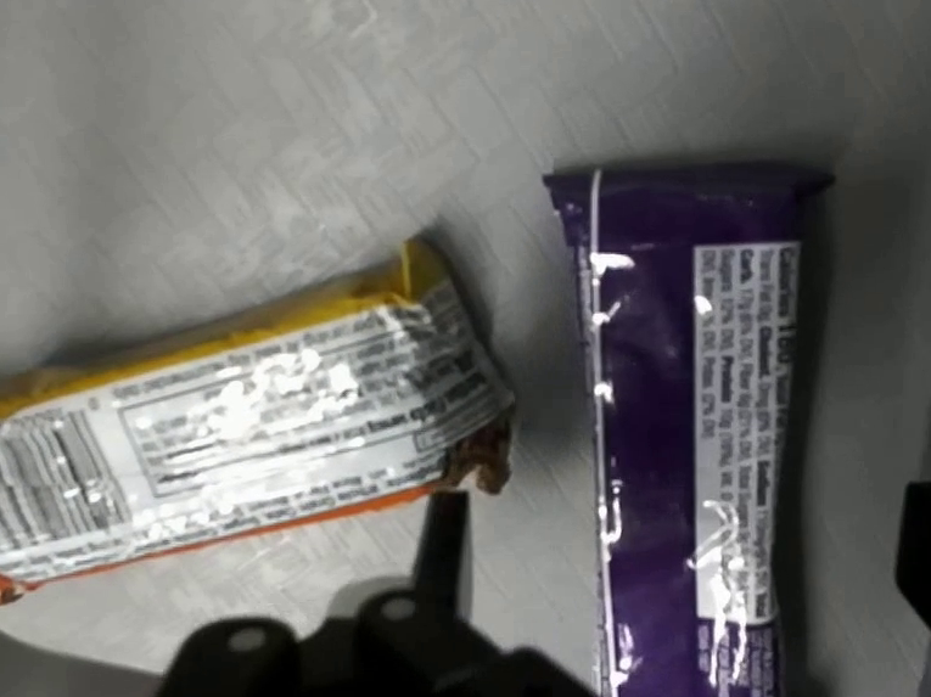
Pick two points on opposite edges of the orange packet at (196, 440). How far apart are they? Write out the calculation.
True size ≈ 3.8 cm
Endpoints: (165, 345), (229, 539)
Size in pixels = √((229 - 165)² + (539 - 345)²) = 204 px
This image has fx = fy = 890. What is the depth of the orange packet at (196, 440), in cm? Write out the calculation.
Distance = focal length × true size / size in pixels = 890 × 3.8 / 204 = 16.6 cm
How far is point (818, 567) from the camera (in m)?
0.189
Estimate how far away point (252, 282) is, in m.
0.179
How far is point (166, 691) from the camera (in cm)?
10.0
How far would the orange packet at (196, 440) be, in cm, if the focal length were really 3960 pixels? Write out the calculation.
Distance = focal length × true size / size in pixels = 3960 × 3.8 / 204 = 73.8 cm
